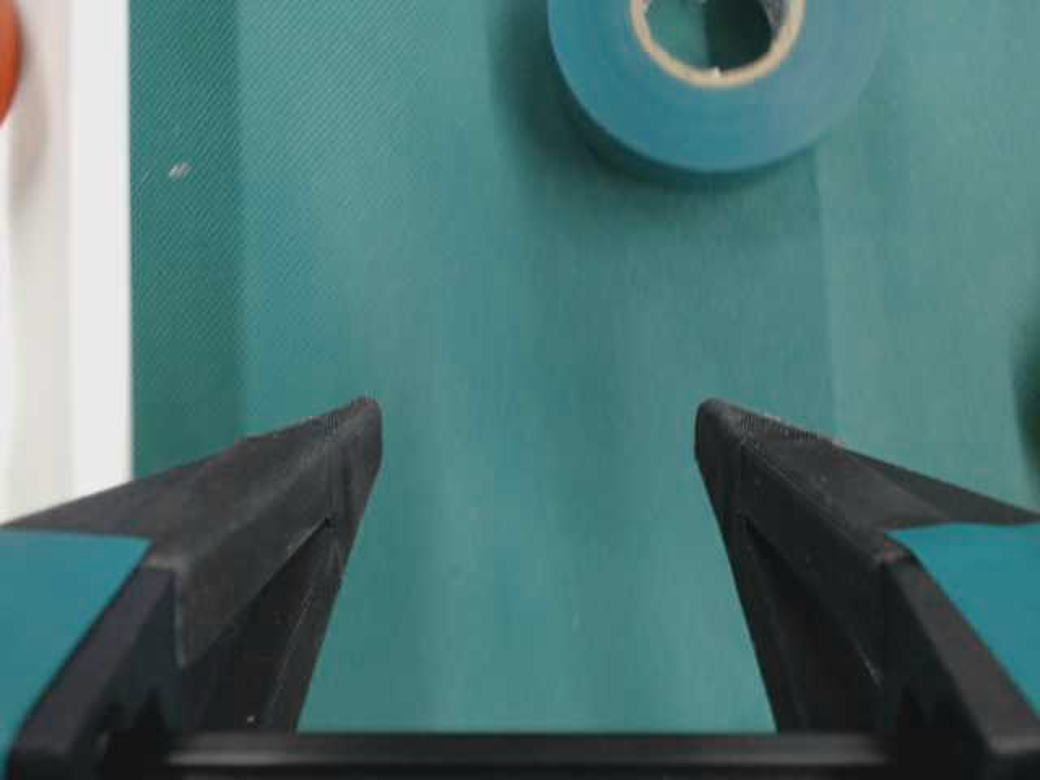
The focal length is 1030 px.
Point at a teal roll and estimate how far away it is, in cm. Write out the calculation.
Location: (715, 98)
Opposite edges: (567, 89), (862, 89)
Size in the image = 862 - 567 = 295 px
Physical size ≈ 6.2 cm
Depth = focal length * physical size / size in the image = 1030 * 6.2 / 295 = 21.6 cm
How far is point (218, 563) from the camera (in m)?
0.106
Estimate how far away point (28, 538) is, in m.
0.101
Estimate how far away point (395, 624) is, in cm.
22.4
